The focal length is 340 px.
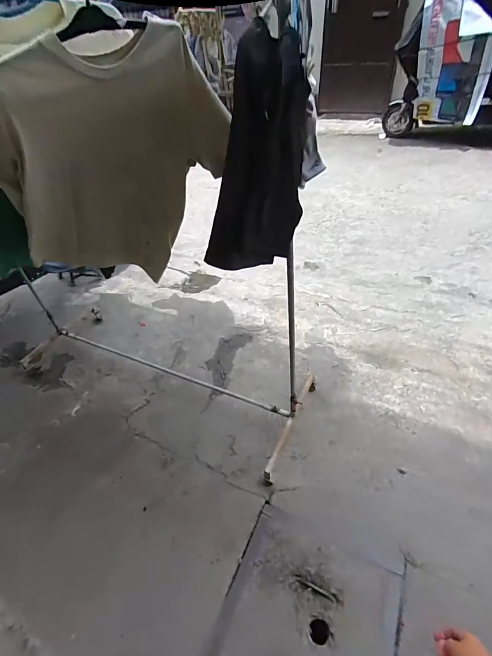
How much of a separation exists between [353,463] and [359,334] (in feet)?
2.461

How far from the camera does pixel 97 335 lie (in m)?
2.091

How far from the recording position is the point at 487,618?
104.1 cm

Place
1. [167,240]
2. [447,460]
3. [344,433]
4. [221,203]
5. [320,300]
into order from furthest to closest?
[320,300] > [344,433] > [447,460] > [167,240] > [221,203]

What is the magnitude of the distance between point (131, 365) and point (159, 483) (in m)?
0.741

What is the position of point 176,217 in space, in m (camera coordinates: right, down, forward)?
(-0.199, -0.313, 0.979)

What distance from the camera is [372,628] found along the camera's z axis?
103.5 centimetres

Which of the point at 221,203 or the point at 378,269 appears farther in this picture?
the point at 378,269

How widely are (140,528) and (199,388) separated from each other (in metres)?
0.638

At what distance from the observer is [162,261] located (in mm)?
1082

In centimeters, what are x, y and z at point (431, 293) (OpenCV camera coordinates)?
(113.5, -21.3, 210.6)

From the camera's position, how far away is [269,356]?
1.858 metres

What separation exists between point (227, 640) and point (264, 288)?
1.770 meters

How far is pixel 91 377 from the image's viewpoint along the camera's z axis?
6.295ft

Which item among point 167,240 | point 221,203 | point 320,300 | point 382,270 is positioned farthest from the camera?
point 382,270

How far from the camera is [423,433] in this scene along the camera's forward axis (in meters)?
1.464

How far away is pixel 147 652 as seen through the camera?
40.75 inches

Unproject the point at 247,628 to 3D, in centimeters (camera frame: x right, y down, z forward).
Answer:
(0.4, 91.8, 105.4)

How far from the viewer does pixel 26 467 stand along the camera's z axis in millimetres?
1480

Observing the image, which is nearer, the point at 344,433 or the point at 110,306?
the point at 344,433

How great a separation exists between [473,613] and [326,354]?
1119 millimetres

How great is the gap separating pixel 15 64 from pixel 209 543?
54.68 inches

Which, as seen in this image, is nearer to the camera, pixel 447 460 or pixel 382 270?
pixel 447 460
